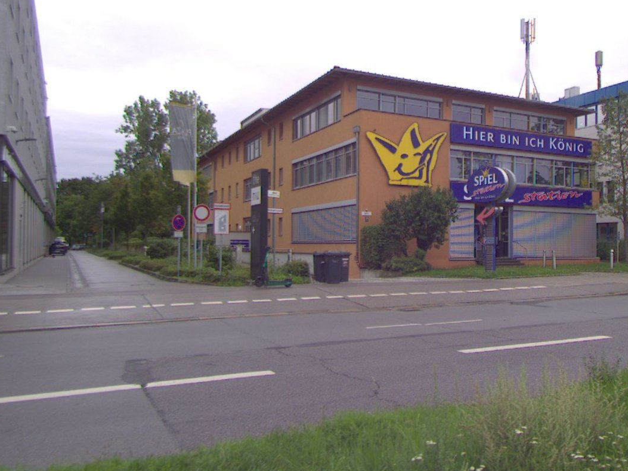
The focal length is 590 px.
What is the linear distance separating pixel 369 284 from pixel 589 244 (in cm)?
2317

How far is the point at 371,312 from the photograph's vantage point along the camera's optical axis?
44.8 feet

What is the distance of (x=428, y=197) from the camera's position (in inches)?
1087

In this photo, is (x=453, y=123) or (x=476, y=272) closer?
(x=476, y=272)

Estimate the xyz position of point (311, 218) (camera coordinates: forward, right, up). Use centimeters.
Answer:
(3582, -8, 97)

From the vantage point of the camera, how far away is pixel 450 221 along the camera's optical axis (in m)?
32.0

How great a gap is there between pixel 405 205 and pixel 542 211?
1188 cm

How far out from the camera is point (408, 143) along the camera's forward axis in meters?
30.7

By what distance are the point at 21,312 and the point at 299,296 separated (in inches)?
250

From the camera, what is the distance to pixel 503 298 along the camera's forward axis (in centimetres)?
1599

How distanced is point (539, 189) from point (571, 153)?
12.4 ft

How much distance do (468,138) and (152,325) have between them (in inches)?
959

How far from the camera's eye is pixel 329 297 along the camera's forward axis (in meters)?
16.2

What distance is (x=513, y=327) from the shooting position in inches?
409

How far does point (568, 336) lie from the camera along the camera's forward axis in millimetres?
9102

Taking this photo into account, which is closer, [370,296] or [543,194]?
[370,296]

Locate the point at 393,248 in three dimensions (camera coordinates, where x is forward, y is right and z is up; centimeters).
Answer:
(2777, 381, -61)

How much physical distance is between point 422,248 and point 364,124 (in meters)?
7.01

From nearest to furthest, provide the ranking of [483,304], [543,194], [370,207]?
[483,304] → [370,207] → [543,194]

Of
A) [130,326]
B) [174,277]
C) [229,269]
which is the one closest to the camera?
[130,326]

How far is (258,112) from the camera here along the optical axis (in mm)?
42402

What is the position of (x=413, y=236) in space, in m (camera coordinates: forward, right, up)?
(30.93, 5.31, -0.08)
